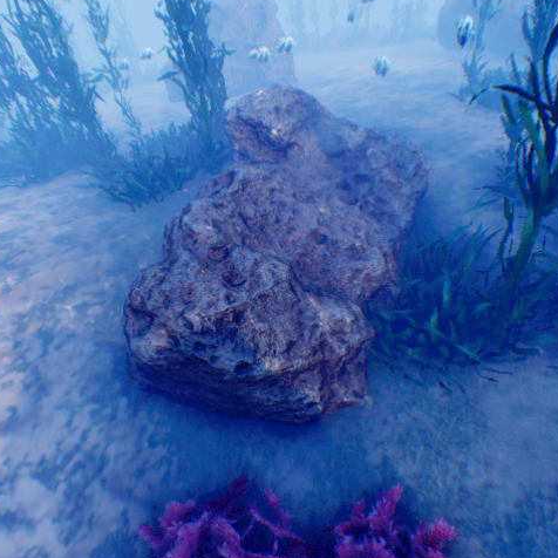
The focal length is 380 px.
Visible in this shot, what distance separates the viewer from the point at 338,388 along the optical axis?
5.23 m

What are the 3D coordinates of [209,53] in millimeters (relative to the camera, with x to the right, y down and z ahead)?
(-1822, -5843, 9683)

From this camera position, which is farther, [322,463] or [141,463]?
[141,463]

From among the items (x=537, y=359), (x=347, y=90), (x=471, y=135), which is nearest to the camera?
(x=537, y=359)

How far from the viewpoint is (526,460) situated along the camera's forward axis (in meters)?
4.34

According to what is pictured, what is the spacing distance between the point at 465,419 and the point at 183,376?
3657 millimetres

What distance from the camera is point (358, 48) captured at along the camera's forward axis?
27803 millimetres

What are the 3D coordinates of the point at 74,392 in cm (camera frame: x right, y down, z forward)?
(-313, 173, 560)

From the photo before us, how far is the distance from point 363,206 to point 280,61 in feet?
49.5

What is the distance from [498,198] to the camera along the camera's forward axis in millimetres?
7319

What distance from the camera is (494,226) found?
22.8ft

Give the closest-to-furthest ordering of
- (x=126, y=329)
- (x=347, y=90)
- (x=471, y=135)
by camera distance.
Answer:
(x=126, y=329) < (x=471, y=135) < (x=347, y=90)

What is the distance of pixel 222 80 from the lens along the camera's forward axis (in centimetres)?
983

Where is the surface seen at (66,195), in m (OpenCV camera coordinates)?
(-5.65, -2.22, 9.73)

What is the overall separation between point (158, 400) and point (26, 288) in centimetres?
341

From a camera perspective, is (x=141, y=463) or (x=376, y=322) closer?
(x=141, y=463)

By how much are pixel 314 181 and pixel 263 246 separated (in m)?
2.18

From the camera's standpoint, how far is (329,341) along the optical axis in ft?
15.9

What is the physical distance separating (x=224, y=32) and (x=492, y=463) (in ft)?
67.7

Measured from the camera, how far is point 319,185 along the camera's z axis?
690cm

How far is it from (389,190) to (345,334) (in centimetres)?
319

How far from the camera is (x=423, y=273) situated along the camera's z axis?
6.29 m

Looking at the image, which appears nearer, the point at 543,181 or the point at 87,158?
the point at 543,181
